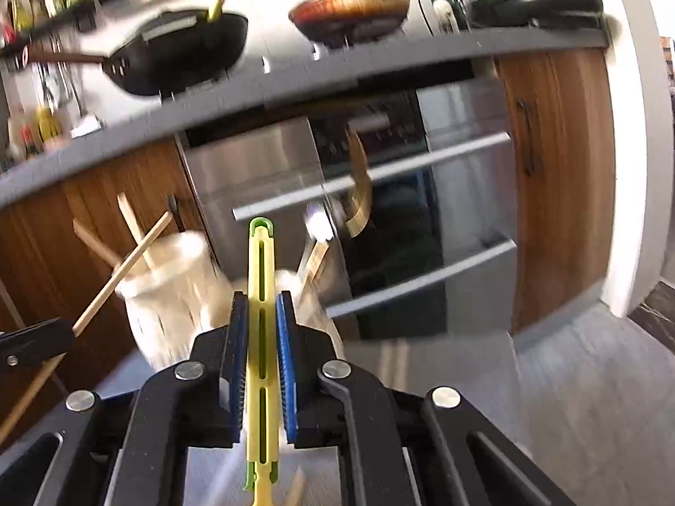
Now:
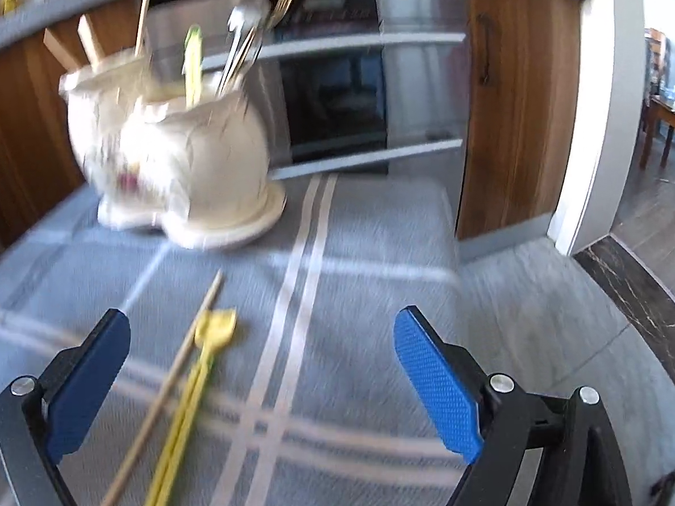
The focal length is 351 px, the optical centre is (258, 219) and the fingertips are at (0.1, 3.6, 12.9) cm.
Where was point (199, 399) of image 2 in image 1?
out of view
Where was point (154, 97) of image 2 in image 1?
[221, 303]
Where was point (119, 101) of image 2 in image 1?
[182, 308]
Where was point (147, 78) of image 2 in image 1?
[211, 278]
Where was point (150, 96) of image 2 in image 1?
[216, 303]
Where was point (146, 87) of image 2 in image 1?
[210, 289]
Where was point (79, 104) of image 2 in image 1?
[140, 312]
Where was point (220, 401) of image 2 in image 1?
out of view
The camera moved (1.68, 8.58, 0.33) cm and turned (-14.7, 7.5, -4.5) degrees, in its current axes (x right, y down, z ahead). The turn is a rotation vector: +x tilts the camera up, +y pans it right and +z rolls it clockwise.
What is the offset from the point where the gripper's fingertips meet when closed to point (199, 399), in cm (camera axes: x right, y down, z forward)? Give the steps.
In image 1: out of view, so can't triangulate
Estimated depth ≈ 16.4 cm
Right of the camera ≈ -3.1 cm
Down from the camera ≈ 9.4 cm
From the fingertips = (right, down, depth) − fingertips = (-3.1, 9.4, 16.4) − (0.1, 3.6, 12.9) = (-3.2, 5.8, 3.5) cm
If I closed now, would that point be between the fingertips? no
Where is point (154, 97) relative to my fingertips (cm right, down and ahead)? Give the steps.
In image 1: (221, 303)
Lens distortion: too large to triangulate
Estimated depth ≈ 24.8 cm
Right of the camera ≈ -7.9 cm
Down from the camera ≈ -9.3 cm
From the fingertips = (right, down, depth) − fingertips = (-7.9, -9.3, 24.8) − (0.1, 3.6, 12.9) = (-8.0, -12.9, 11.9) cm
If I closed now, would that point be between the fingertips? no
